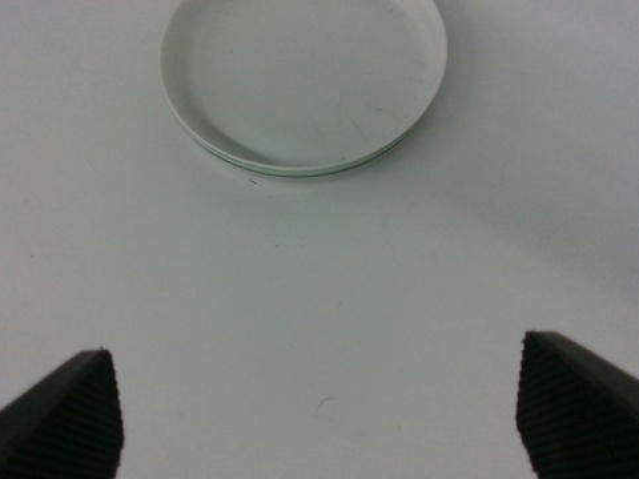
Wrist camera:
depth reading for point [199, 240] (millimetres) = 363
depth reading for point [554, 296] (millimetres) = 355
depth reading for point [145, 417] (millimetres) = 319
